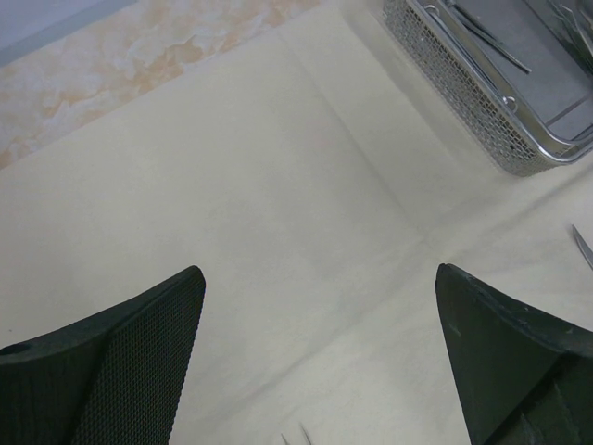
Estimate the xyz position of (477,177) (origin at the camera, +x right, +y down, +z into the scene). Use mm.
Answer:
(181, -45, 389)

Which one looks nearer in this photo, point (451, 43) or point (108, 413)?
point (108, 413)

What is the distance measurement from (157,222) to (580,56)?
1.558 ft

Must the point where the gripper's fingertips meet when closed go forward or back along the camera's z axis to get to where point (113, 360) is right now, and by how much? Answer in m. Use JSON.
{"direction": "back", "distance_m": 0.063}

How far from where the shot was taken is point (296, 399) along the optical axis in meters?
0.344

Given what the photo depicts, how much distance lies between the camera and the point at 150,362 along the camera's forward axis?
10.4cm

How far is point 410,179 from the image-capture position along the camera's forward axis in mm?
388

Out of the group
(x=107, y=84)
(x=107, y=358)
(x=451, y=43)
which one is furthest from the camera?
(x=107, y=84)

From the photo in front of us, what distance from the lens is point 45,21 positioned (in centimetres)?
42.3

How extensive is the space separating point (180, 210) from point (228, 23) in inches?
8.14

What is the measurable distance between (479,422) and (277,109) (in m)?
0.347

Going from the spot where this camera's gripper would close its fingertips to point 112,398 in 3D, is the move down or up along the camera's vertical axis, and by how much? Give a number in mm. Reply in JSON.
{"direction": "down", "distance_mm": 17}

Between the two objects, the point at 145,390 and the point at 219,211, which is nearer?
the point at 145,390

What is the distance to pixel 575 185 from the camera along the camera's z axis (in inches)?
15.28

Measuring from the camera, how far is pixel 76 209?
1.240 ft

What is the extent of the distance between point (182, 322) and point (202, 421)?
0.256 m

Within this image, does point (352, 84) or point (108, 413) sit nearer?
point (108, 413)

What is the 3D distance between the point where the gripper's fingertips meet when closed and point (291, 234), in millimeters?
227

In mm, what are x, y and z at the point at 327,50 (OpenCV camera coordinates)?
(33, -180, 418)

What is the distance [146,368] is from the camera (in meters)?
0.102

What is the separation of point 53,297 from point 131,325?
32.1 cm

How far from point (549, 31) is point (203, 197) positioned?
1.355 feet

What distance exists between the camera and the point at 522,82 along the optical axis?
407 millimetres

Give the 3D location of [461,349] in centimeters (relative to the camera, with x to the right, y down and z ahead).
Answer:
(5.0, 3.8, 11.7)

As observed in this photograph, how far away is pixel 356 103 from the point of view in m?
0.405

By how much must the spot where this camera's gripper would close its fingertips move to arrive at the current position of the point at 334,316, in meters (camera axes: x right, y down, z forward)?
(0.025, 0.065, 0.210)

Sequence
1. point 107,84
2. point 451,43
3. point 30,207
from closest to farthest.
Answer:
point 451,43 → point 30,207 → point 107,84
